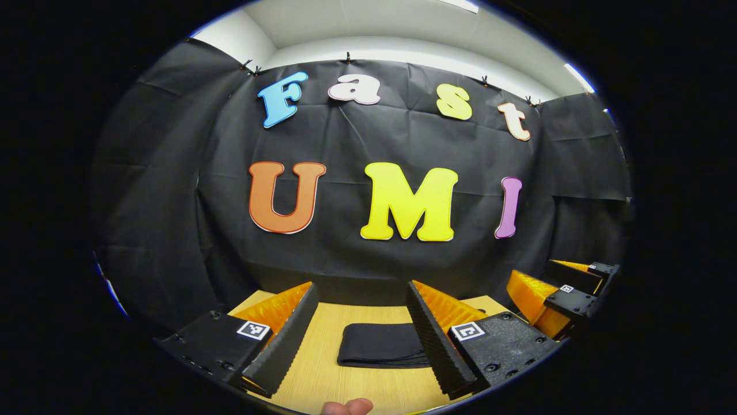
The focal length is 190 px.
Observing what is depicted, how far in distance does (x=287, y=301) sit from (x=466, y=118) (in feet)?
3.032

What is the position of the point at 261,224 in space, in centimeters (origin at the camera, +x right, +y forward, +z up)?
(-41.4, 63.4, -5.9)

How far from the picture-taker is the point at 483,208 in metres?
0.647

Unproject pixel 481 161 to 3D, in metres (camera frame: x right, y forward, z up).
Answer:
(0.494, 0.660, 0.245)

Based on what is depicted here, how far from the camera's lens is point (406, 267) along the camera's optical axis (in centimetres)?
63.0

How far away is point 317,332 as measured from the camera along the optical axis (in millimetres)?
473

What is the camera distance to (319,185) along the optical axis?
65.1 centimetres

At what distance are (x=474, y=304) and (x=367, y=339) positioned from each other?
52.1 cm

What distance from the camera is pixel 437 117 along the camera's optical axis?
2.136 ft

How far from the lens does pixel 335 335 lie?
47.0 centimetres

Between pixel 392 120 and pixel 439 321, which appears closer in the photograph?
pixel 439 321

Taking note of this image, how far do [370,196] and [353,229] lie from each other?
0.470 ft

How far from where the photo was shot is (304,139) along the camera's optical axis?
65.3 cm

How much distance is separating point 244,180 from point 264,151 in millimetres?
160

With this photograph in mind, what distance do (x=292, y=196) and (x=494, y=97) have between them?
48.56 inches

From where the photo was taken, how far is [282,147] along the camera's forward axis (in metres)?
0.650

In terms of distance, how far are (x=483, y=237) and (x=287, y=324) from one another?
78.0 cm

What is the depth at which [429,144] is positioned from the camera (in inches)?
25.60

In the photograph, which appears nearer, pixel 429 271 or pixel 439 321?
pixel 439 321

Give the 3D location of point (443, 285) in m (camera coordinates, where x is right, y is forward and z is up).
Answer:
(0.308, 0.644, -0.338)

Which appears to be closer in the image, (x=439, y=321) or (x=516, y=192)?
(x=439, y=321)
